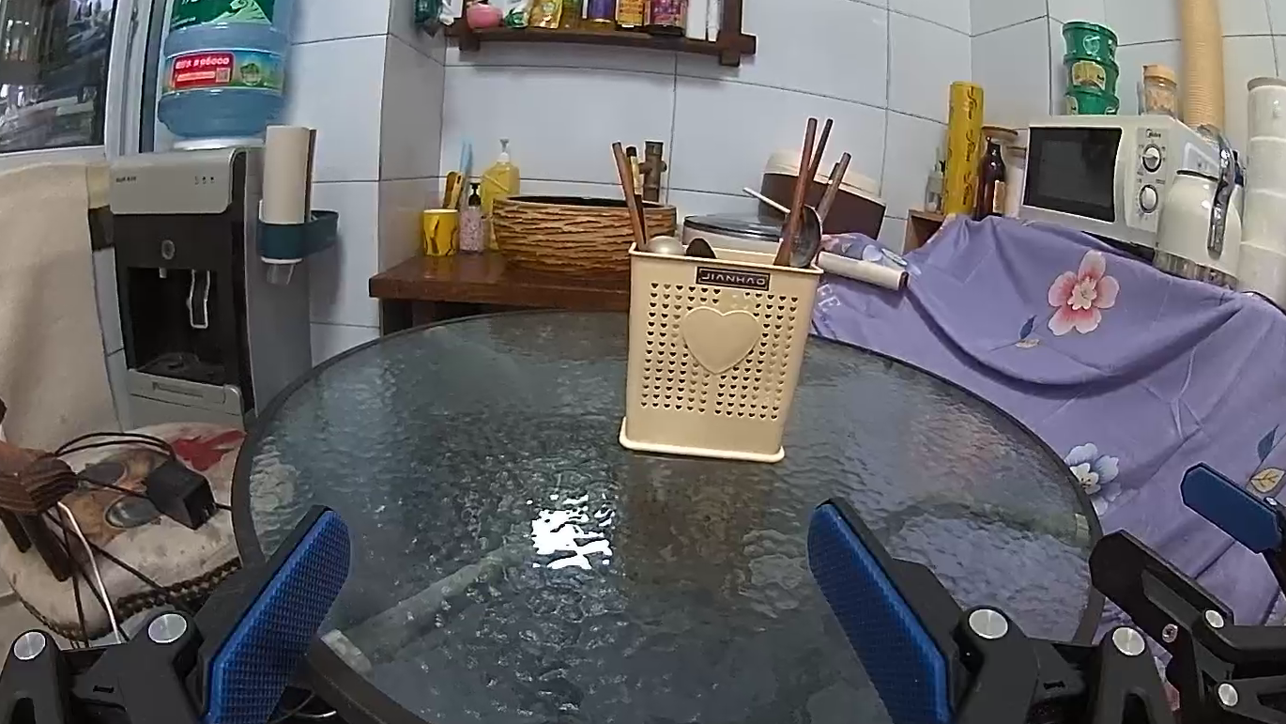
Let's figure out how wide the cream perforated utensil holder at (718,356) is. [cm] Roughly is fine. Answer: I'd say 13 cm.
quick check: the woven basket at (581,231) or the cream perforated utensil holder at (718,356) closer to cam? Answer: The cream perforated utensil holder is in front.
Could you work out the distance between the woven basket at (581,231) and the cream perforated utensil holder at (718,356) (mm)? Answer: Roughly 667 mm in a straight line.
